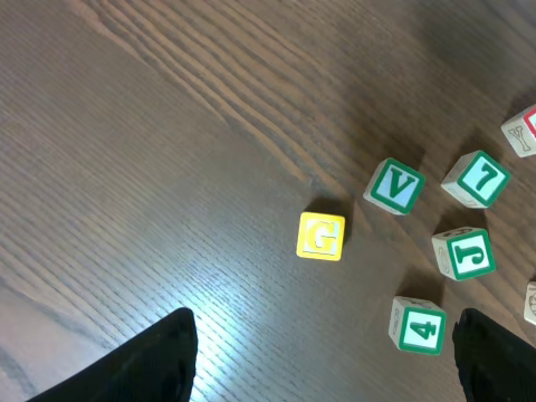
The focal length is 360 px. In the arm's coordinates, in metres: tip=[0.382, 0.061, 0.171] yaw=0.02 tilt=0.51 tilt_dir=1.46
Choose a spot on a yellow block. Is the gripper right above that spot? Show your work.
Yellow block: pixel (322, 228)
Where the gripper would land: (304, 257)
Offset right in the picture: about 0.010 m
Offset up in the picture: about 0.023 m
Picture right, in the arm's axes = (cos(yaw), sin(yaw)) = (cos(0.02), sin(0.02)) = (1.000, 0.020)
Picture up, in the arm's axes = (-sin(yaw), cos(yaw)) = (-0.020, 1.000)
Move = offset right * picture right + offset up * picture up = 0.010 * (1.000, 0.020) + 0.023 * (-0.020, 1.000) = (0.010, 0.023) m
Goal = tip + move = (0.382, 0.061) + (0.010, 0.023) = (0.392, 0.084) m
Length of the move = sqrt(0.010^2 + 0.023^2) = 0.025 m
Lined up (within 0.02 m)? 0.025 >= 0.02, so no
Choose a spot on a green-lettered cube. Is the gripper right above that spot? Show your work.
Green-lettered cube: pixel (418, 318)
Where the gripper would land: (304, 257)
Offset right in the picture: about 0.077 m
Offset up in the picture: about -0.039 m
Picture right, in the arm's axes = (cos(yaw), sin(yaw)) = (cos(0.02), sin(0.02)) = (1.000, 0.020)
Picture up, in the arm's axes = (-sin(yaw), cos(yaw)) = (-0.020, 1.000)
Move = offset right * picture right + offset up * picture up = 0.077 * (1.000, 0.020) + (-0.039) * (-0.020, 1.000) = (0.078, -0.037) m
Goal = tip + move = (0.382, 0.061) + (0.078, -0.037) = (0.460, 0.024) m
Length of the move = sqrt(0.078^2 + (-0.037)^2) = 0.086 m
Lined up (within 0.02 m)? 0.086 >= 0.02, so no
